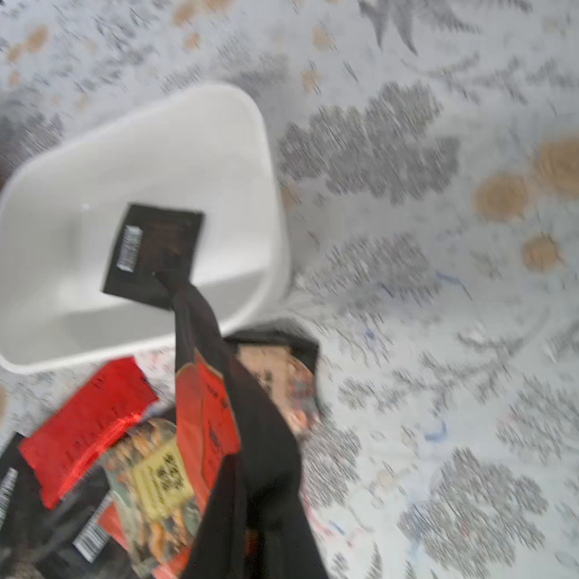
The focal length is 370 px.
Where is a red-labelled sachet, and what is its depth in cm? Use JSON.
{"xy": [104, 407], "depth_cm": 28.1}
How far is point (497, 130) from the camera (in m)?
0.243
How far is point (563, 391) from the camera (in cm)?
20.2
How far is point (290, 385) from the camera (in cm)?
24.9
